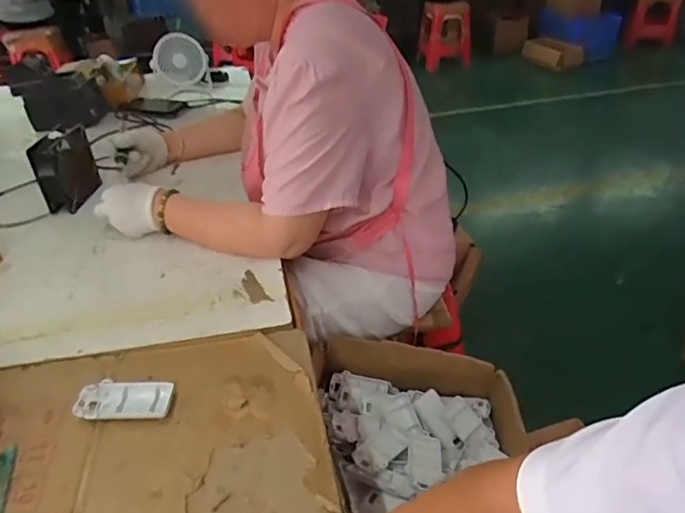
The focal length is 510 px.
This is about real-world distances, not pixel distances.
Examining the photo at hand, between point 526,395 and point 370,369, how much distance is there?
95.8cm

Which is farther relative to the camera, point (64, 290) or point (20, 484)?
point (64, 290)

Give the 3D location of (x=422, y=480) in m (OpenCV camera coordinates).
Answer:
(0.103, 0.291, 0.662)

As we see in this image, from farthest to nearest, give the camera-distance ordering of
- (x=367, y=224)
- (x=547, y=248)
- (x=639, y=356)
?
(x=547, y=248) > (x=639, y=356) > (x=367, y=224)

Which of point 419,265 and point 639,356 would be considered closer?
point 419,265

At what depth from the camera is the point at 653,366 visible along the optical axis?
1522 millimetres

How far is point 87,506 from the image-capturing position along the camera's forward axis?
0.454 meters

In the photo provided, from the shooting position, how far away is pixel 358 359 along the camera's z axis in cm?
81.2

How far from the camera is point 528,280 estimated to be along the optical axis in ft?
5.649

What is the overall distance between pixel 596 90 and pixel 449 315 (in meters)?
2.183

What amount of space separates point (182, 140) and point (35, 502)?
2.452 feet

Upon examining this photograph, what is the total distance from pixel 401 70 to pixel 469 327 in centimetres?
108.4

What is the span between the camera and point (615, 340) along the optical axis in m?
1.590

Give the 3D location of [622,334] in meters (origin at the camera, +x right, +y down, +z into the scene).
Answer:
(0.870, 0.243, 1.586)

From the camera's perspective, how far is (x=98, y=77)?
1231mm

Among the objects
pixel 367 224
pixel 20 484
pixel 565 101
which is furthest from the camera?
pixel 565 101

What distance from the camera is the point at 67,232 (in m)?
0.804

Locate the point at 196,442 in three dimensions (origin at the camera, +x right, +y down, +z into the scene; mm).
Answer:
(-146, 187, 511)

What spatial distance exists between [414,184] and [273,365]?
1.180 feet

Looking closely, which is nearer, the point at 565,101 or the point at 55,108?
the point at 55,108

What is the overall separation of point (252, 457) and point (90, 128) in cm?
92.8

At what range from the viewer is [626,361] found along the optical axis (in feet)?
5.109

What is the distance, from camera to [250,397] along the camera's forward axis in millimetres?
551
